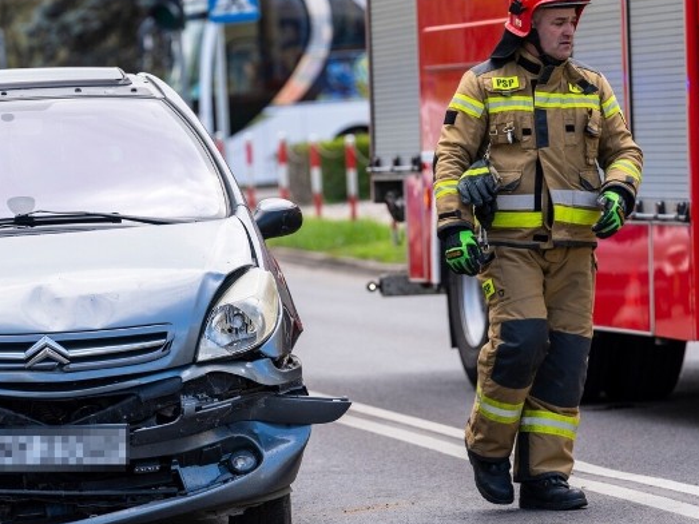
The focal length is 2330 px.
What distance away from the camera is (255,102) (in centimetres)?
4095

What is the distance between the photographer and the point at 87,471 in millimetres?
6760

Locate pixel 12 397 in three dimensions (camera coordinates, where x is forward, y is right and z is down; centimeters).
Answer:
(670, -97, 39)

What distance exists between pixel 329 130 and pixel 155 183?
33439mm

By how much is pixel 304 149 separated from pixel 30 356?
26779 mm

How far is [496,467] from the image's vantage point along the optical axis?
7.89 m

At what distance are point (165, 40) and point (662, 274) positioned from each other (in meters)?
23.0

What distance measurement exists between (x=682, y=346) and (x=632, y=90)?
163 centimetres

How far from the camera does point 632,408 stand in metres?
11.3

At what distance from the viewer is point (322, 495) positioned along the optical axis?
856cm

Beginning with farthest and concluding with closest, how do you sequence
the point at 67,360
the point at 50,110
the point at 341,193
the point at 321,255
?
1. the point at 341,193
2. the point at 321,255
3. the point at 50,110
4. the point at 67,360

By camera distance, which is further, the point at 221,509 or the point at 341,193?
the point at 341,193

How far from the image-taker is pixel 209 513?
7.01 meters

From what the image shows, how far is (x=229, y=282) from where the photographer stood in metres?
7.10

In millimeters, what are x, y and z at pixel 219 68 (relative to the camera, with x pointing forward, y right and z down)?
(28833, -1603, -2388)

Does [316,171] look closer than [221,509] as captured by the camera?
No

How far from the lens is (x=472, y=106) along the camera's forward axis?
25.7ft

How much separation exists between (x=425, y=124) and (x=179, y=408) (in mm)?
6076

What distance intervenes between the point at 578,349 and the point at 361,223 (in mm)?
19486

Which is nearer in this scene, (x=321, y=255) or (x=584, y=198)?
(x=584, y=198)

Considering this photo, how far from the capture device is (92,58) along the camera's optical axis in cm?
4947

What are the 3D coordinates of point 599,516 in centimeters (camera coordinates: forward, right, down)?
(756, 81, 83)

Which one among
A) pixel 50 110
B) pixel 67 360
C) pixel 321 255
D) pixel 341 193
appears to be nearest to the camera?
pixel 67 360
